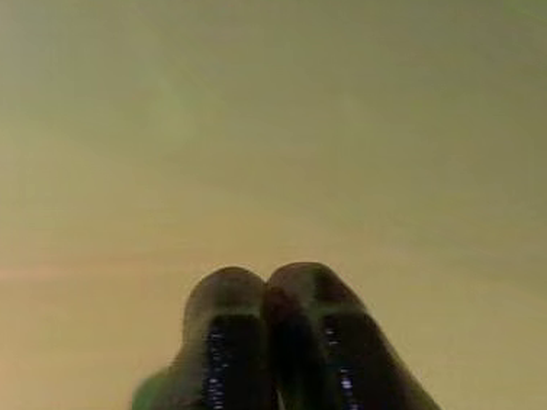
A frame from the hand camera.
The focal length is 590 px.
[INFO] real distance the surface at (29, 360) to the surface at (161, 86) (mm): 107
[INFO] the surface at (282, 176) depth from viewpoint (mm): 188
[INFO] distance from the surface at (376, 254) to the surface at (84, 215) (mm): 85
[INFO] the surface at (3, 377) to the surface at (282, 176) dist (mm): 102
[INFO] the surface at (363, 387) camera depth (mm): 65
